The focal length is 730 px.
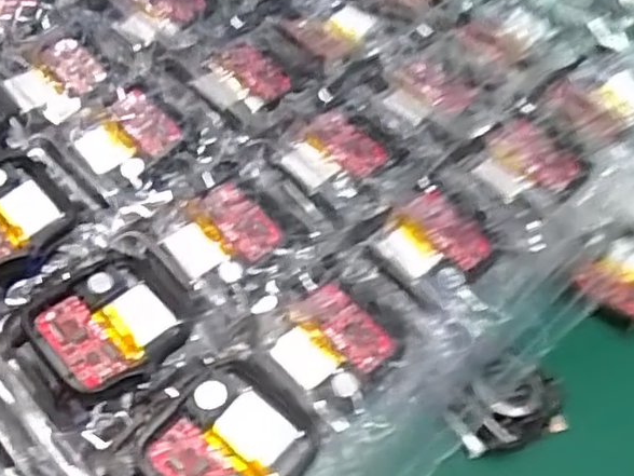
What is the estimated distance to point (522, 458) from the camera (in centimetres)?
28.4

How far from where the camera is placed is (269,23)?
0.945 feet

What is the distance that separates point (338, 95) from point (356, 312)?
0.278 feet

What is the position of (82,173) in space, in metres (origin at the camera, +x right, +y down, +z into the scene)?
(-0.082, -0.023, 0.242)

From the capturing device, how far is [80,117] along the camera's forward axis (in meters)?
0.253

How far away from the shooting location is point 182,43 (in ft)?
0.914

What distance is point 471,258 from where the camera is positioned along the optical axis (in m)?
0.264

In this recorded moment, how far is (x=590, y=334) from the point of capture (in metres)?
0.312

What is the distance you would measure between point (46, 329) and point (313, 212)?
98 mm

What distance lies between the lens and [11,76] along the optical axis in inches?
10.34

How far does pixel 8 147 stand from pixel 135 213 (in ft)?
0.163

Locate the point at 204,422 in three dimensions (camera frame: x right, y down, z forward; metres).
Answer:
(-0.031, 0.050, 0.197)

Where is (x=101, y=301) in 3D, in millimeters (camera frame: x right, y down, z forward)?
(-66, 19, 215)

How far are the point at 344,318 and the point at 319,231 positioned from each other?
30mm

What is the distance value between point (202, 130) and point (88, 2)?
0.083 m

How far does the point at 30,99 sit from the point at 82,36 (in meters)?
0.036

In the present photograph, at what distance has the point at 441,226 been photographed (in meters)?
0.265

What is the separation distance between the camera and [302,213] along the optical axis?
0.252 meters
